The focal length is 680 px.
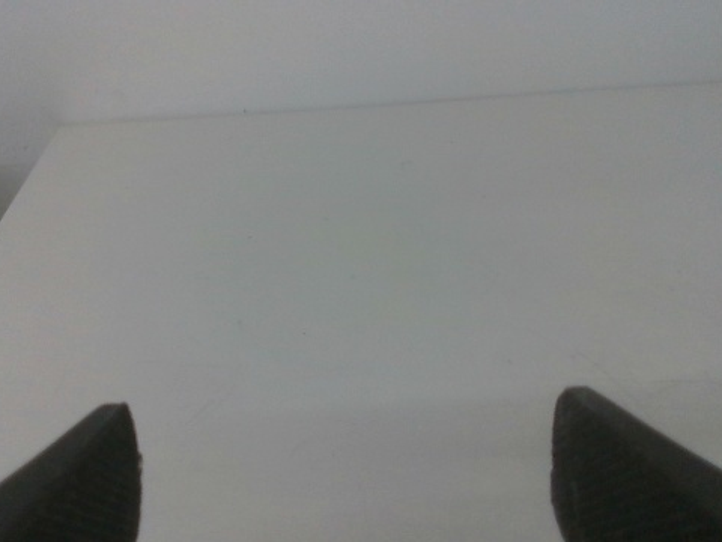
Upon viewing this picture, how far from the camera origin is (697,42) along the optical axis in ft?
2.039

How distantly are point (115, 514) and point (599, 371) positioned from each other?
0.284 m

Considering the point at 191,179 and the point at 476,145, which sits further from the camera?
the point at 476,145

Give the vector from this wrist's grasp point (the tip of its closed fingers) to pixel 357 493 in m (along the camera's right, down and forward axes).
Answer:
(0.000, 0.062, 0.168)

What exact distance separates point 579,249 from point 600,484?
346 millimetres

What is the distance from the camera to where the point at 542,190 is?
0.493 metres

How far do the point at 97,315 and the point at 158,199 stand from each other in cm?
13.5

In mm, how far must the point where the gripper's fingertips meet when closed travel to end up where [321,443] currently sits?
196

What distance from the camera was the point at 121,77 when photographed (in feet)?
1.919

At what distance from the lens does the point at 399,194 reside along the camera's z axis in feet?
1.626

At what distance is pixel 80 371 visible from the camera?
351mm

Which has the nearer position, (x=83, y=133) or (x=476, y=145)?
(x=476, y=145)

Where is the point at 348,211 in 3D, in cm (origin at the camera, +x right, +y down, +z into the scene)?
(-0.9, -4.2, 47.7)

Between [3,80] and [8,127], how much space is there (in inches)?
1.70

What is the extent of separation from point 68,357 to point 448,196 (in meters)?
0.275

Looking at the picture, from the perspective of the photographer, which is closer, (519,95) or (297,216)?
(297,216)

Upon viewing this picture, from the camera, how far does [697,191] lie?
484mm

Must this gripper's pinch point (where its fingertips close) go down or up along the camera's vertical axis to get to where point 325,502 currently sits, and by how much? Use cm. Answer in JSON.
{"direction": "down", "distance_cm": 6.5}

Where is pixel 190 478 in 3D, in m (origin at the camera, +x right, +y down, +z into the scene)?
(-0.074, 0.090, 0.295)

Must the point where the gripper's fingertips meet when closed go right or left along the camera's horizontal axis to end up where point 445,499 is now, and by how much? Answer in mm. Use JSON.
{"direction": "right", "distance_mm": 37}

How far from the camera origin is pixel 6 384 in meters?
0.344

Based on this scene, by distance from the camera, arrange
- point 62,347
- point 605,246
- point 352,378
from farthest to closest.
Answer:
point 605,246 > point 62,347 > point 352,378

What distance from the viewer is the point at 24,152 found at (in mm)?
615

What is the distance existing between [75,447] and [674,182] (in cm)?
48.6

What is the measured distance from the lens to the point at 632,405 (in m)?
0.323

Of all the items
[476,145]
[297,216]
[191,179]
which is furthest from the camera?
[476,145]

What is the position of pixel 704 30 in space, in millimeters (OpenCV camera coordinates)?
(301, -211, 616)
